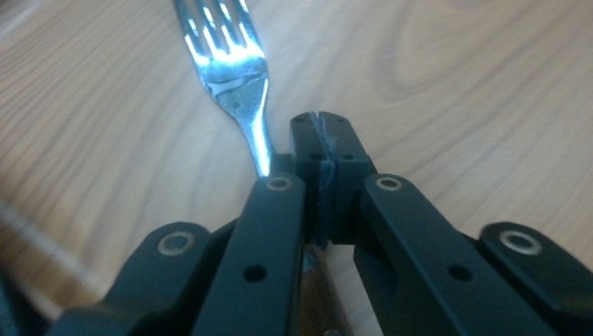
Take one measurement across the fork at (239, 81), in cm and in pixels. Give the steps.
True span ≈ 2.1 cm
Opposite edges: (209, 92), (266, 72)
Span in pixels = √((266 − 209)² + (92 − 72)²) = 60 px
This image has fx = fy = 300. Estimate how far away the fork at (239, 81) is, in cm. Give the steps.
Distance from the camera = focal length × true span / span in pixels = 300 × 2.1 / 60 = 10.5 cm
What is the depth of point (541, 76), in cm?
11.9
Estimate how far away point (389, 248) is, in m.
0.07
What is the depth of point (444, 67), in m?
0.12
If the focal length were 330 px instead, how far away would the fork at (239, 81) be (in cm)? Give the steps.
Distance from the camera = focal length × true span / span in pixels = 330 × 2.1 / 60 = 11.6 cm
